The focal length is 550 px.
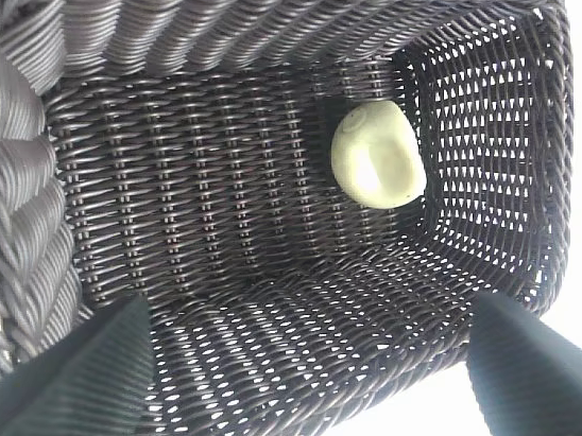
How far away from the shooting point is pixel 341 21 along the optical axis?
0.808 ft

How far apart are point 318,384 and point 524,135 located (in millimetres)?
182

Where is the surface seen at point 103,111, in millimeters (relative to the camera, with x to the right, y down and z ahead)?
(-91, -52, 272)

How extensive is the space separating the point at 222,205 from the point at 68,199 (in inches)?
3.14

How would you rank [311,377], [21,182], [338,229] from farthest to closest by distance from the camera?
[338,229] → [311,377] → [21,182]

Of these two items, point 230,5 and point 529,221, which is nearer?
point 230,5

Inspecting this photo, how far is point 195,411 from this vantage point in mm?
226

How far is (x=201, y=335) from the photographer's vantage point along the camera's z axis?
0.913ft

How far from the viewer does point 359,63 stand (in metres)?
0.34

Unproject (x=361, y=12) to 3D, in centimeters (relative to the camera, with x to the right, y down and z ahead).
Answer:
(3.1, -9.0, 23.8)

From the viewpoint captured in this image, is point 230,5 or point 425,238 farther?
point 425,238

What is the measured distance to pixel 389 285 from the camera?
329mm

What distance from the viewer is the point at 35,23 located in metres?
0.17

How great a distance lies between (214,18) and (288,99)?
4.48 inches

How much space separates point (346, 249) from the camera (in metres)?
0.36

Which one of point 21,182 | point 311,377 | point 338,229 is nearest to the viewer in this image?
point 21,182

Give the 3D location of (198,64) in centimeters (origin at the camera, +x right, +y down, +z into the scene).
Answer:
(-4.6, -7.7, 27.4)

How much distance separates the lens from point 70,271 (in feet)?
0.85

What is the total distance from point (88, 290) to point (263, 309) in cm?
9.0

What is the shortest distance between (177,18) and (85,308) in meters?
0.15

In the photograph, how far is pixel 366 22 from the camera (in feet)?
0.83

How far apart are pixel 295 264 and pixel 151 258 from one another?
90 millimetres

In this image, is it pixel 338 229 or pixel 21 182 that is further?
pixel 338 229
